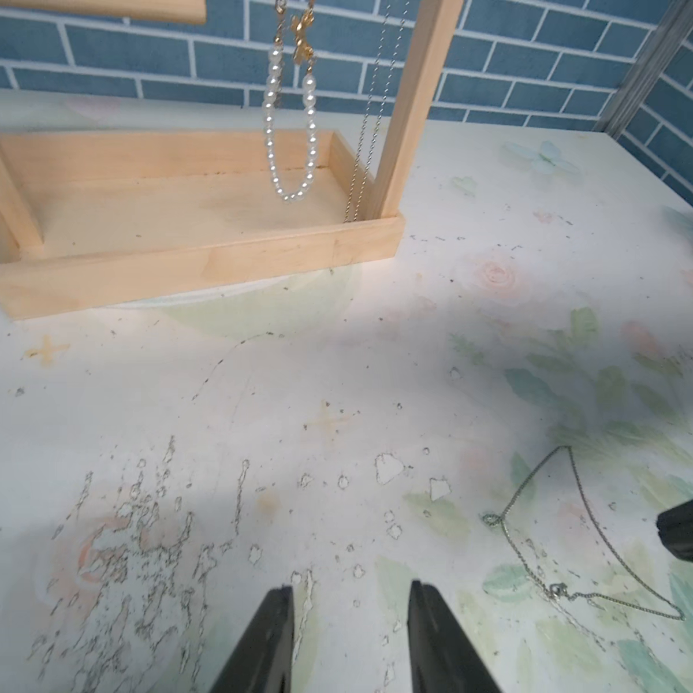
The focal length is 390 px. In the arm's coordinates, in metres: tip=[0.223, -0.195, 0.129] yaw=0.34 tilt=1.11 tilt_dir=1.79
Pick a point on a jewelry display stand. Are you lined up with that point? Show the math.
Jewelry display stand: pixel (118, 218)
Spot straight below the gripper: (294, 633)
Gap right in the image ≈ -0.166 m
Gap up in the image ≈ 0.266 m
Image right, in the arm's axes = (cos(yaw), sin(yaw)) = (cos(0.34), sin(0.34)) = (0.943, 0.333)
Image up, in the arm's axes = (-sin(yaw), cos(yaw)) = (-0.333, 0.943)
Move = gap right × image right + gap up × image up = -0.166 × (0.943, 0.333) + 0.266 × (-0.333, 0.943) = (-0.245, 0.196) m
New position = tip + move = (0.223, -0.195) + (-0.245, 0.196) = (-0.022, 0.001) m
Length of the move = √((-0.245)² + 0.196²) = 0.314 m
Lined up (within 0.02 m)? 0.314 ≥ 0.02, so no
